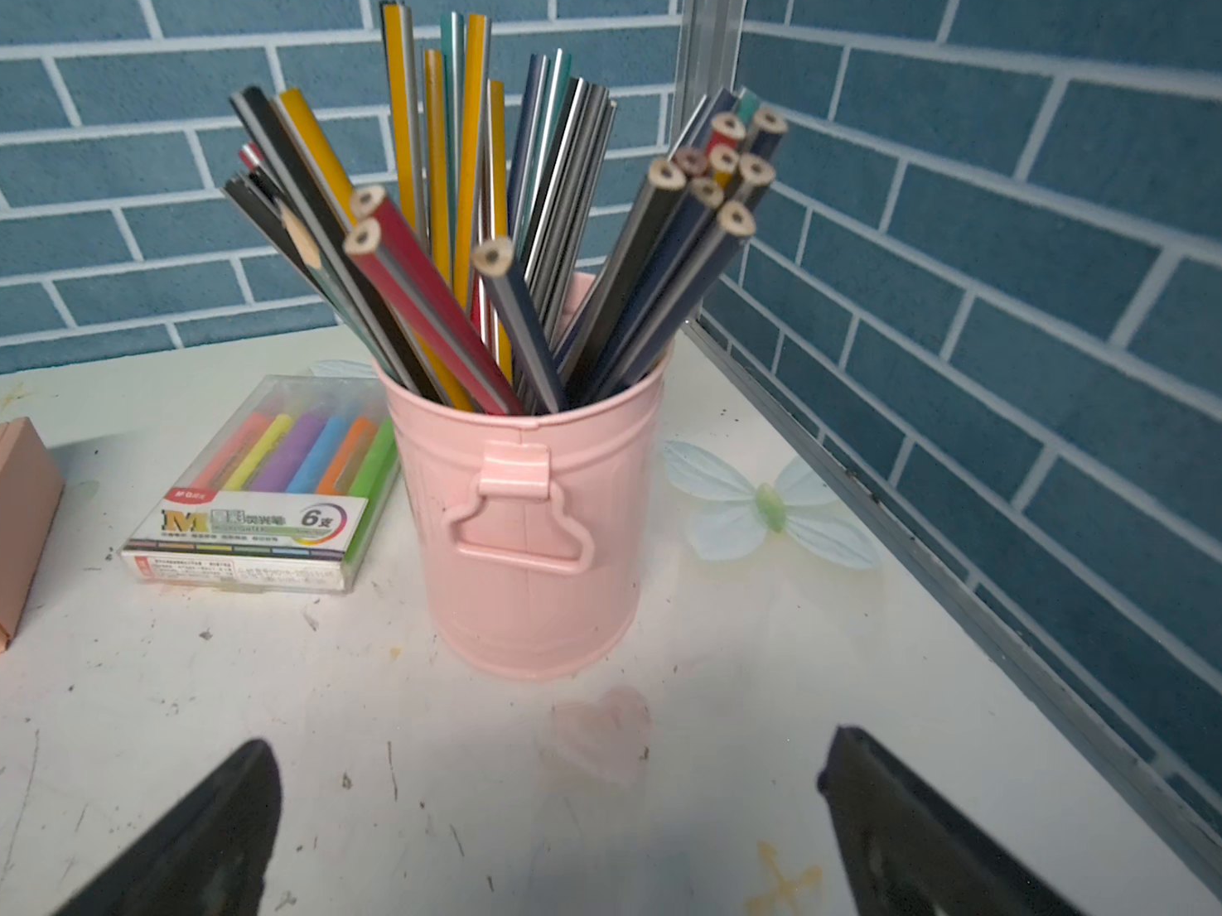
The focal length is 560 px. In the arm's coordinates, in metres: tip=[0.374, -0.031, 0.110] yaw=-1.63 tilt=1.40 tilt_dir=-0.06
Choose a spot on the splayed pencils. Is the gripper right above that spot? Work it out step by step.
Splayed pencils: at (467, 223)
Where the gripper would land: below the image
Error right in the image ≈ -0.021 m
Error up in the image ≈ 0.134 m
Image right, in the arm's axes = (cos(yaw), sin(yaw)) = (cos(-1.63), sin(-1.63)) = (-0.059, -0.998)
Image up, in the arm's axes = (-sin(yaw), cos(yaw)) = (0.998, -0.059)
Move = error right × image right + error up × image up = -0.021 × (-0.059, -0.998) + 0.134 × (0.998, -0.059) = (0.135, 0.013) m
New position = tip + move = (0.374, -0.031) + (0.135, 0.013) = (0.509, -0.018) m
Length of the move = √(0.135² + 0.013²) = 0.136 m
Lined up (within 0.02 m)? 0.136 ≥ 0.02, so no
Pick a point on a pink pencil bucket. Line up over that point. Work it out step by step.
Pink pencil bucket: at (532, 525)
Where the gripper would land: below the image
Error right in the image ≈ -0.002 m
Error up in the image ≈ 0.072 m
Image right, in the arm's axes = (cos(yaw), sin(yaw)) = (cos(-1.63), sin(-1.63)) = (-0.059, -0.998)
Image up, in the arm's axes = (-sin(yaw), cos(yaw)) = (0.998, -0.059)
Move = error right × image right + error up × image up = -0.002 × (-0.059, -0.998) + 0.072 × (0.998, -0.059) = (0.072, -0.002) m
New position = tip + move = (0.374, -0.031) + (0.072, -0.002) = (0.446, -0.033) m
Length of the move = √(0.072² + (-0.002)²) = 0.072 m
Lined up before moving (within 0.02 m)? 0.072 ≥ 0.02, so no
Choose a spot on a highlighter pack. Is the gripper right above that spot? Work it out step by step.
Highlighter pack: at (268, 490)
Where the gripper would land: below the image
Error right in the image ≈ -0.134 m
Error up in the image ≈ 0.161 m
Image right, in the arm's axes = (cos(yaw), sin(yaw)) = (cos(-1.63), sin(-1.63)) = (-0.059, -0.998)
Image up, in the arm's axes = (-sin(yaw), cos(yaw)) = (0.998, -0.059)
Move = error right × image right + error up × image up = -0.134 × (-0.059, -0.998) + 0.161 × (0.998, -0.059) = (0.169, 0.124) m
New position = tip + move = (0.374, -0.031) + (0.169, 0.124) = (0.543, 0.093) m
Length of the move = √(0.169² + 0.124²) = 0.210 m
Lined up (within 0.02 m)? 0.210 ≥ 0.02, so no
